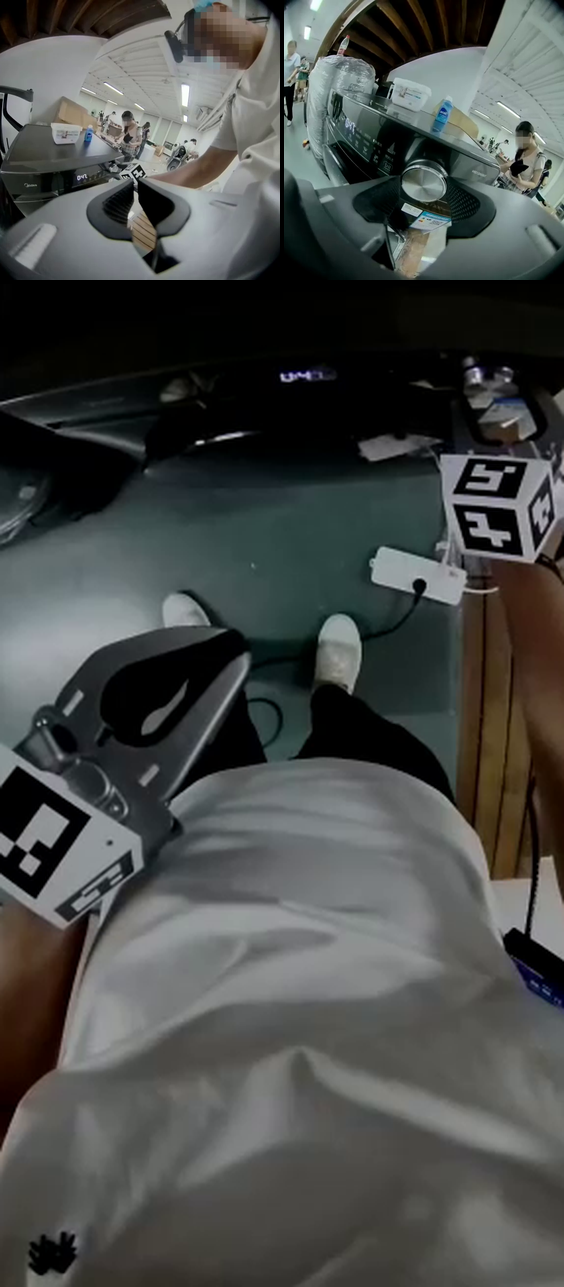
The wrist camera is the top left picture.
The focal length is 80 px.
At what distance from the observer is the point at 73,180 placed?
0.249 metres

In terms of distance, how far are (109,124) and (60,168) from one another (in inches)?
178.18

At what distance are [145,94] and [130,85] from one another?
0.860 meters

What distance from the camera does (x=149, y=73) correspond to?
2.074 m

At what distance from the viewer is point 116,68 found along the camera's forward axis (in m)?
2.143

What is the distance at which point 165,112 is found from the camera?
4562mm

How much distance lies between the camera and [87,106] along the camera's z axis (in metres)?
4.439

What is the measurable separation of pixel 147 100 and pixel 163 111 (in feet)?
3.644

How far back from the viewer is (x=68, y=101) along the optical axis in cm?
103.2

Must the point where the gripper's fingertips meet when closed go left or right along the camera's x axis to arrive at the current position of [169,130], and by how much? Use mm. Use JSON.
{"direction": "right", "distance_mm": 1735}

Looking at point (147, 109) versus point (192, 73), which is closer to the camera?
point (192, 73)

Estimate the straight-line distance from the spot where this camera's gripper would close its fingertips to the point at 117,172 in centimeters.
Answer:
39.1

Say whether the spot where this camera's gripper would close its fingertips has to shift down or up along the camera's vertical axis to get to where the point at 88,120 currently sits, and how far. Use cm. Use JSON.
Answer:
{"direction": "up", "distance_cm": 32.0}

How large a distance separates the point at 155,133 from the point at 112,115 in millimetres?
2723

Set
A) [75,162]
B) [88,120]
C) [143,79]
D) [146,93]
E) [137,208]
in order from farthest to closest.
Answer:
[146,93] > [143,79] > [137,208] > [88,120] > [75,162]

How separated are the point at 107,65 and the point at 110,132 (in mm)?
3152

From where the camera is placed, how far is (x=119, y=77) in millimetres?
2786

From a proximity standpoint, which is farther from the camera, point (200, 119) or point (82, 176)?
point (200, 119)

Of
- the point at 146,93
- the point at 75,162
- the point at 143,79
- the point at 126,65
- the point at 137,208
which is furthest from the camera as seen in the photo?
the point at 146,93

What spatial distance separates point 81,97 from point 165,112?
5.505 metres

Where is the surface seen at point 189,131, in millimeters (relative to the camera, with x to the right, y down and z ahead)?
(2823, -471, 4347)

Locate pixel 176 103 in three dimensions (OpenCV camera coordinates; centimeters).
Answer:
(160.1, -160.0, 328.5)

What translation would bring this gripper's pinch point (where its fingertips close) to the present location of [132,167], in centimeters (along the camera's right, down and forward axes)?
(-3.1, 5.6, 20.2)

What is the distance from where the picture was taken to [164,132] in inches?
185.50

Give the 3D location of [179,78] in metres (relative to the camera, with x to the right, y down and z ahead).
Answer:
(0.961, -1.437, 1.597)

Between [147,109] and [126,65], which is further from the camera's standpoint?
[147,109]

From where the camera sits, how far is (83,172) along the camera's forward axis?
28.3cm
